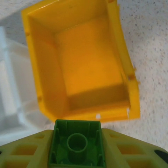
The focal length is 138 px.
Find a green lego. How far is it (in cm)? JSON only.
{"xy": [77, 143], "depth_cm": 9.5}
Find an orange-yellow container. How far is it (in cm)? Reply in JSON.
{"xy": [81, 62], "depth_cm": 23.8}
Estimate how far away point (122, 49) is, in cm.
14.6
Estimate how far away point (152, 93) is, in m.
0.206
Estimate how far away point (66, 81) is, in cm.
24.5
